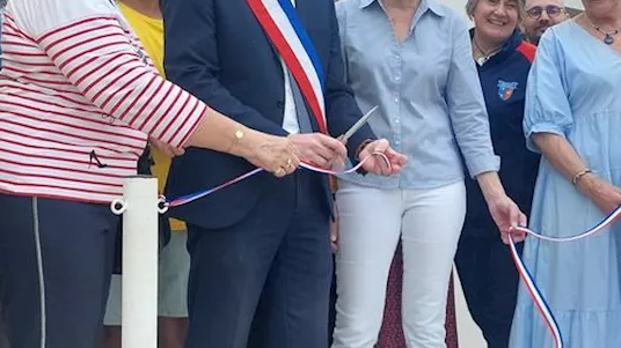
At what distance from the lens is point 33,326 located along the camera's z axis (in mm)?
2524

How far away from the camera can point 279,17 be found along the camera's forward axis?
3075 mm

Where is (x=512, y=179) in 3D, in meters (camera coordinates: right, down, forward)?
(0.83, 0.02, 4.21)

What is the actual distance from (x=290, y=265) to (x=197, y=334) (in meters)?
0.35

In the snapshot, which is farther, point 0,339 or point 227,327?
point 0,339

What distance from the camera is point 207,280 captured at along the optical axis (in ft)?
9.66

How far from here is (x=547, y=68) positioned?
3.82 metres

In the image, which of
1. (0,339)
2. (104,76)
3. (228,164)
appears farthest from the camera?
(0,339)

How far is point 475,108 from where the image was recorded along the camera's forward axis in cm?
370

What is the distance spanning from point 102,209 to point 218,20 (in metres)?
0.71

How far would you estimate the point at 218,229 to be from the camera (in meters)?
2.92

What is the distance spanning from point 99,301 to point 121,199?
0.83ft

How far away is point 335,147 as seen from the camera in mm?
2761

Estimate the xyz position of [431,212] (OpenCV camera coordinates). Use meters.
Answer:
(0.42, 0.13, 3.55)

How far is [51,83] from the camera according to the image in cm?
257

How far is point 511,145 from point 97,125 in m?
2.08

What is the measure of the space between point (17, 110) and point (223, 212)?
0.61 metres

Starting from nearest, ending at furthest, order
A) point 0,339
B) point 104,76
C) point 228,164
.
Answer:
point 104,76 → point 228,164 → point 0,339

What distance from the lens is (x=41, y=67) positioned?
255cm

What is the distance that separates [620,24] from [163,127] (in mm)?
2078

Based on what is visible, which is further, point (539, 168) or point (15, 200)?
point (539, 168)

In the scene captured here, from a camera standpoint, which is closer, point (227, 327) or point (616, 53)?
point (227, 327)

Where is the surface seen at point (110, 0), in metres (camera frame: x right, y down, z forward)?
(-0.50, -0.44, 2.68)
